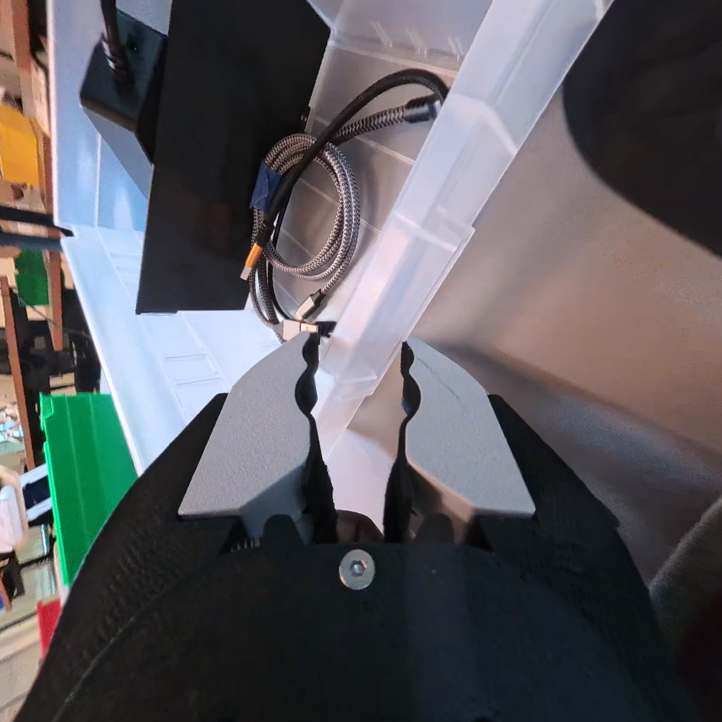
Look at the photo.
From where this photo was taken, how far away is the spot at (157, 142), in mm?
It's 140mm away.
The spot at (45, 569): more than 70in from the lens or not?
Yes.
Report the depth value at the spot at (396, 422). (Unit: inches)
Roughly 6.4in.
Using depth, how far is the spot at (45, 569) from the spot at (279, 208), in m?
approx 5.733m
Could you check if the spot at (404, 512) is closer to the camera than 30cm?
Yes.
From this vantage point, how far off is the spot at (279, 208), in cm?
17.8cm from the camera.
